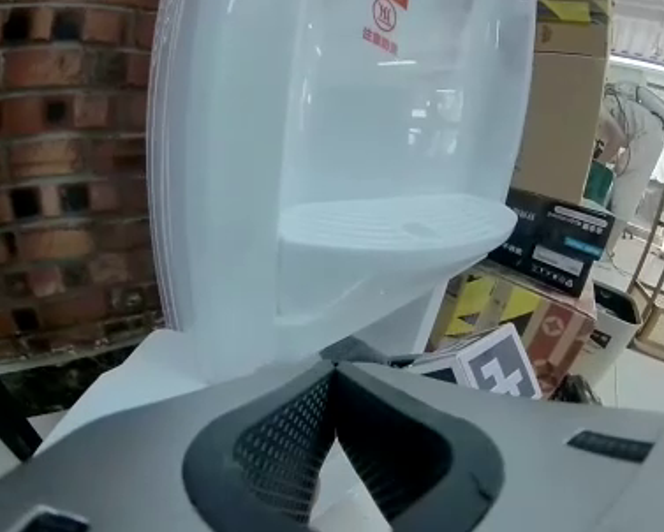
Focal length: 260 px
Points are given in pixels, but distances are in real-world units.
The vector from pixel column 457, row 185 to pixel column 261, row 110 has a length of 201 millimeters.
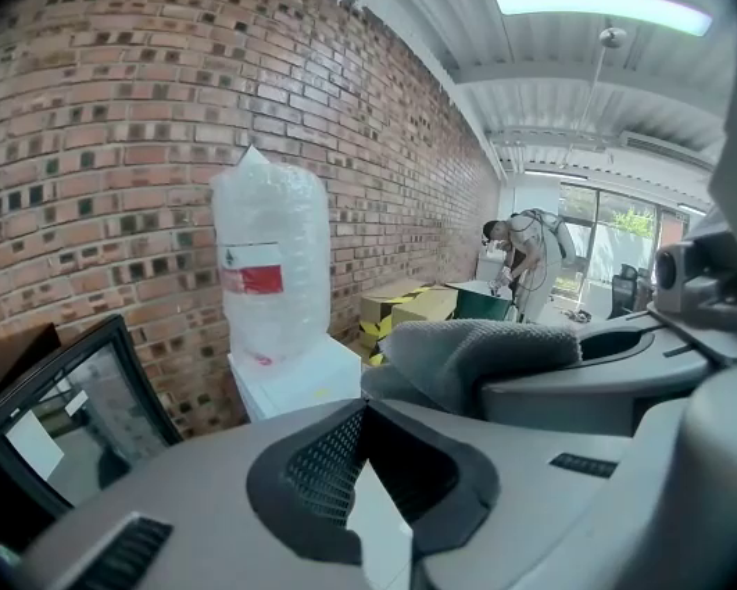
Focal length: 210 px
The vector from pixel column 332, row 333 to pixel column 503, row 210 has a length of 4511 millimeters.
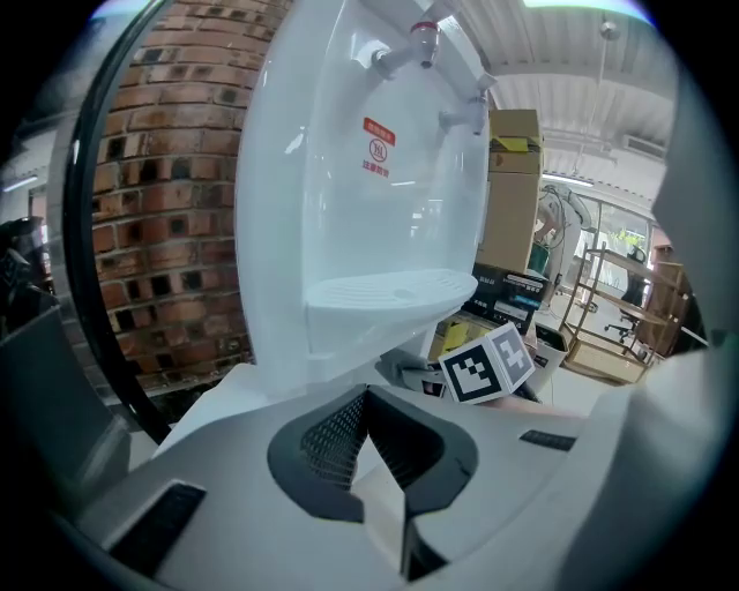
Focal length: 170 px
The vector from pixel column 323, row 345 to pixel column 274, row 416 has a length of 44 millimeters.
